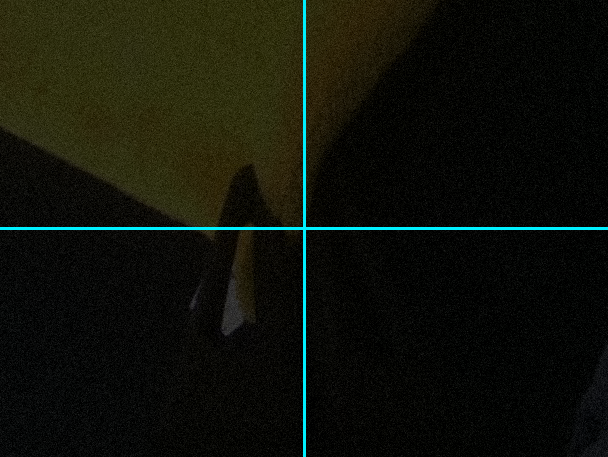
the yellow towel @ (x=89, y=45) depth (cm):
13.8
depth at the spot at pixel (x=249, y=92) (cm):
12.8
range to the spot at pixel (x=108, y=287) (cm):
16.4
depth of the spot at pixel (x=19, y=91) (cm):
15.0
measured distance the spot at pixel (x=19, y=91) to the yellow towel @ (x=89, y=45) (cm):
3.0
